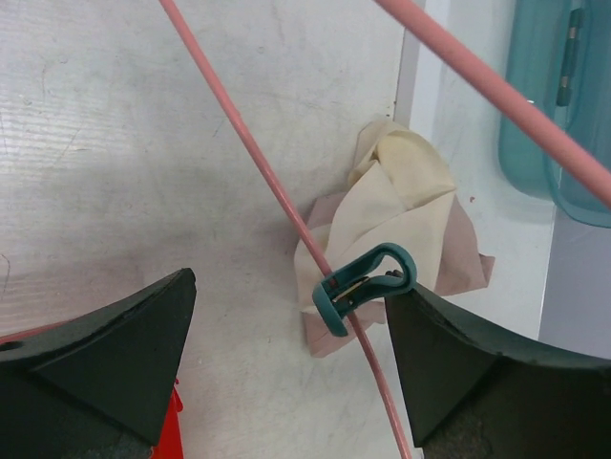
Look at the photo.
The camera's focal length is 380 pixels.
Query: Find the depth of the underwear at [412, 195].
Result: 29.4 centimetres
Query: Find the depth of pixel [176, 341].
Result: 12.6 centimetres
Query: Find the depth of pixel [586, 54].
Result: 45.0 centimetres
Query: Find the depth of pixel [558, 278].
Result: 54.9 centimetres
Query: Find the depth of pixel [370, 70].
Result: 30.0 centimetres
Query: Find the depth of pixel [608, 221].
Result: 37.5 centimetres
